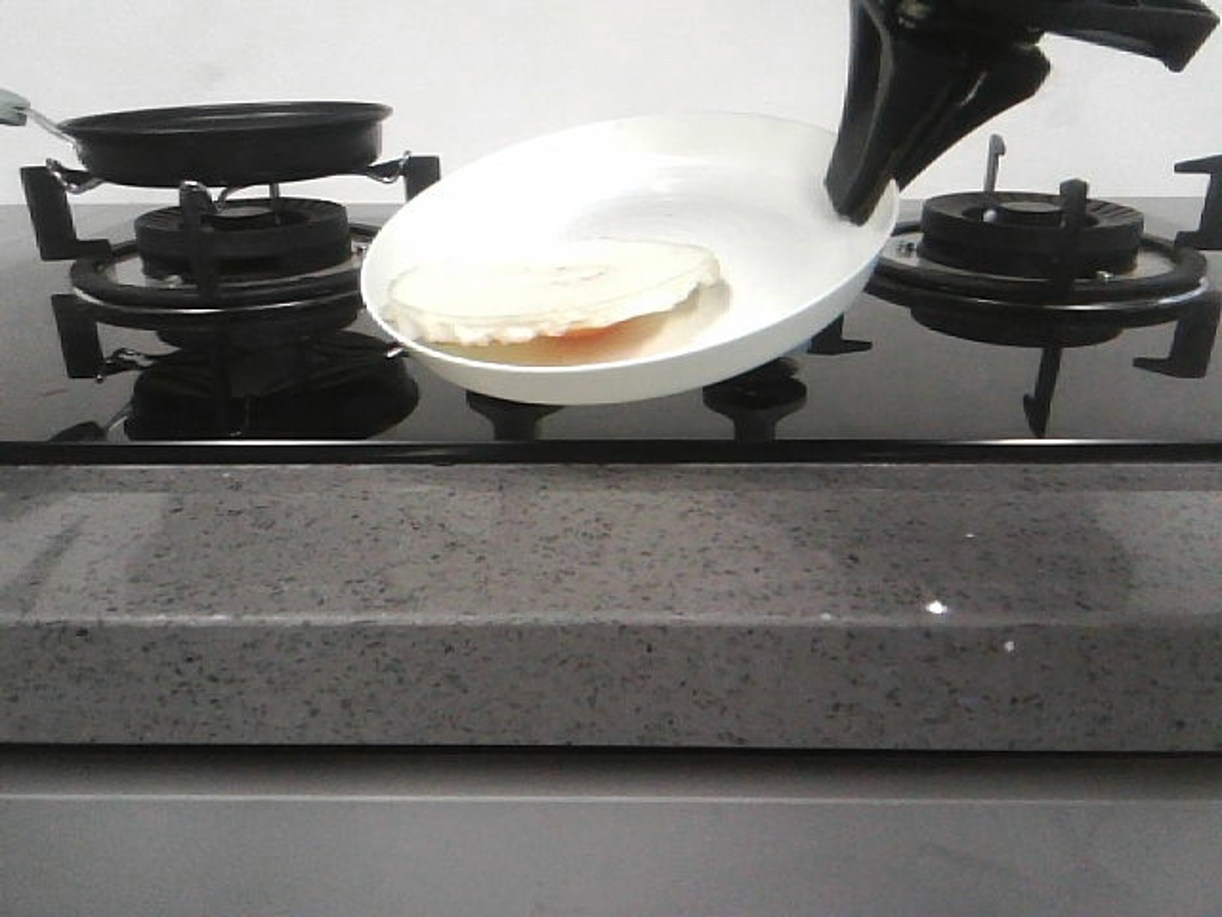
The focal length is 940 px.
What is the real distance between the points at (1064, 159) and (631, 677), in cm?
70.8
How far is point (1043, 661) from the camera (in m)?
0.233
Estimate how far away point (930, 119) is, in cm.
29.6
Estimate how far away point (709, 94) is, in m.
0.751
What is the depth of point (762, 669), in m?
0.235
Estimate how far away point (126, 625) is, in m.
0.234
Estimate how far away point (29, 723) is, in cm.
24.6
